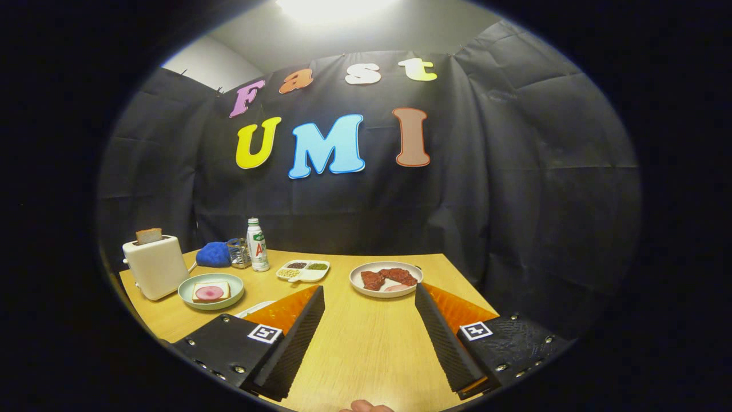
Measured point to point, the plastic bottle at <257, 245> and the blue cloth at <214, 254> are 8 inches apart.
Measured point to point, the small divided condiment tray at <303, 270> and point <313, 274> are 2 inches apart.
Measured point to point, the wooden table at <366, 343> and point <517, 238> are 27 inches apart.
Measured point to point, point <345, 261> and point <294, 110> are 34 inches apart.
